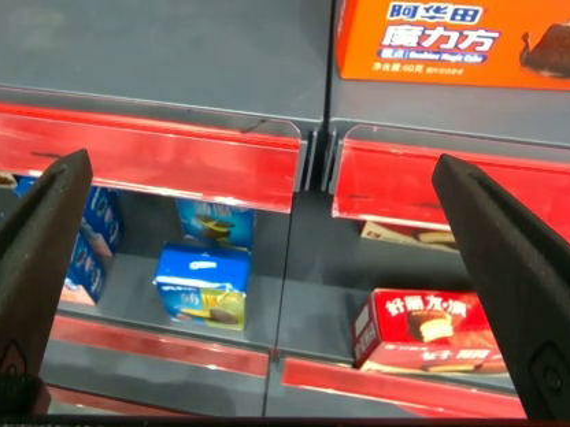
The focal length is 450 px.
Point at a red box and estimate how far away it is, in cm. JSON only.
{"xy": [428, 325], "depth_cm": 48.1}
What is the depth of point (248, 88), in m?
0.232
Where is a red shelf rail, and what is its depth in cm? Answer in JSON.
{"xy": [44, 126], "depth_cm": 23.1}
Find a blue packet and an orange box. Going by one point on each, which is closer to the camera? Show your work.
Blue packet: at (202, 282), depth ≈ 48.8 cm
Orange box: at (503, 3), depth ≈ 19.1 cm
Depths: 19.1 < 48.8
Answer: orange box
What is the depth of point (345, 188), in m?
0.228
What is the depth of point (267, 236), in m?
0.666
